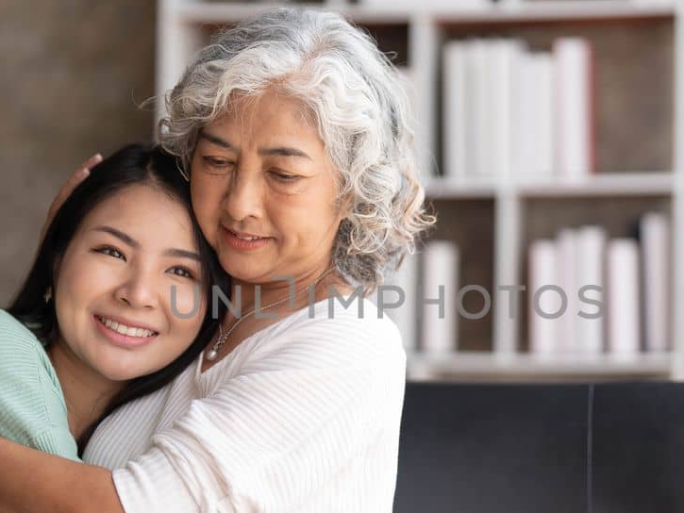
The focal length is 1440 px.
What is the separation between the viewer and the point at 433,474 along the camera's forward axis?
1.89 m

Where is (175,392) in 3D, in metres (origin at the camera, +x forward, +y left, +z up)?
(1.70, 0.20, -0.16)

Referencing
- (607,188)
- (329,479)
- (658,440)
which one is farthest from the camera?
(607,188)

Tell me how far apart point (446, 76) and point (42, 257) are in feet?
6.13

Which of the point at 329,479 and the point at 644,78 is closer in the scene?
the point at 329,479

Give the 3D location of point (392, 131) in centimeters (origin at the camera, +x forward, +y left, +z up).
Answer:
(175, -6, 15)

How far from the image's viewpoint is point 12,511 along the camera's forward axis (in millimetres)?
1457

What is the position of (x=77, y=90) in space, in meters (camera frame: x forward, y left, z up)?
(3.94, 0.72, 0.45)

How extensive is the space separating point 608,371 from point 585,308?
176 mm

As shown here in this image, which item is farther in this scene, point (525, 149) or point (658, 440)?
point (525, 149)

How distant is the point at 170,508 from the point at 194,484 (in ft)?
0.11

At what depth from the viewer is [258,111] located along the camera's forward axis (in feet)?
5.47

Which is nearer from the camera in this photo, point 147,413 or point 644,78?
point 147,413

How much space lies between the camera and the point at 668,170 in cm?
365

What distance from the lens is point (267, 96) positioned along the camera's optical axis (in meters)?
1.66

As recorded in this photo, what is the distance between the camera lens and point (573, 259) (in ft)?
11.3

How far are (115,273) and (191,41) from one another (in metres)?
2.05

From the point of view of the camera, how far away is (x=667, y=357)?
328 cm

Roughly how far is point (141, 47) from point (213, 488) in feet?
8.64

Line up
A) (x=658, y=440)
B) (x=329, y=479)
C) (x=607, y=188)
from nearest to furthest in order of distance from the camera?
(x=329, y=479) → (x=658, y=440) → (x=607, y=188)

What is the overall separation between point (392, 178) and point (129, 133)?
2264mm

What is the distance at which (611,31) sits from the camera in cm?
367

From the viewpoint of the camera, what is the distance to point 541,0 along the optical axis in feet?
12.4
